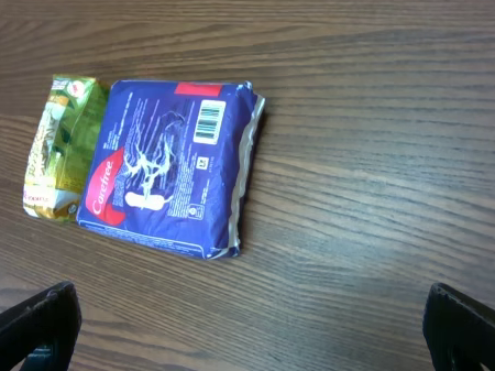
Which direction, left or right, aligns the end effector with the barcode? left
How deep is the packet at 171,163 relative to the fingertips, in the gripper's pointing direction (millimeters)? roughly 164 mm
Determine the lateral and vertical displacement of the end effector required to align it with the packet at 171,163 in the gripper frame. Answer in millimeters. left 58 mm, then down 31 mm
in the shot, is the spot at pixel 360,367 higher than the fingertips no
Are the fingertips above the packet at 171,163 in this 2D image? no
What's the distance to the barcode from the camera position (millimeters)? roughly 256 mm
